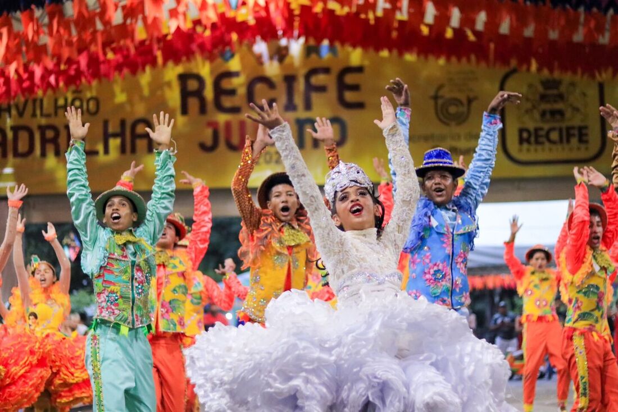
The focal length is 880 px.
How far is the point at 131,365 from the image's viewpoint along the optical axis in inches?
187

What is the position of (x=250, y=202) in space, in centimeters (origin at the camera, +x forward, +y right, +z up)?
(535, -36, 2)

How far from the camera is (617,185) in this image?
5352mm

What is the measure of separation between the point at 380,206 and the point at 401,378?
113 cm

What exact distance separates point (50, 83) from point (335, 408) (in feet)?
22.4

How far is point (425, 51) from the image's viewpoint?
342 inches

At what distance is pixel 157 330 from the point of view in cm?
611

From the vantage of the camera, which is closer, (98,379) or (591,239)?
(98,379)

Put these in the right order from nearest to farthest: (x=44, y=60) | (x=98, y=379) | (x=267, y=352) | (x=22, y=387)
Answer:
(x=267, y=352) < (x=98, y=379) < (x=22, y=387) < (x=44, y=60)

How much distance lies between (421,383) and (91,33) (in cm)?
656

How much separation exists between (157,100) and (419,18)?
2.72 metres

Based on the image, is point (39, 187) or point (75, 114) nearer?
point (75, 114)

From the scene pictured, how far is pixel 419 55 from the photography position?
343 inches

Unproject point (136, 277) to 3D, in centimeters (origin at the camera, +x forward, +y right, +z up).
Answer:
(487, -95, -40)

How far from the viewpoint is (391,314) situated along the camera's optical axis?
3.04 m

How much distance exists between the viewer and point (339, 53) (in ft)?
28.6

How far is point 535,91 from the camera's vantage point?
28.5ft

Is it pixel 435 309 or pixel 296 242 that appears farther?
pixel 296 242

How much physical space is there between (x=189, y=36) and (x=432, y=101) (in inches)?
98.5

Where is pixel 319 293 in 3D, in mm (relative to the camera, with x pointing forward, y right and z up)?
(6852, 85, -679)

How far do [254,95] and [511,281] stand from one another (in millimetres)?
6867

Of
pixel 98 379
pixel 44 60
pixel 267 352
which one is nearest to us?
pixel 267 352

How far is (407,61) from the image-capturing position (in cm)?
872
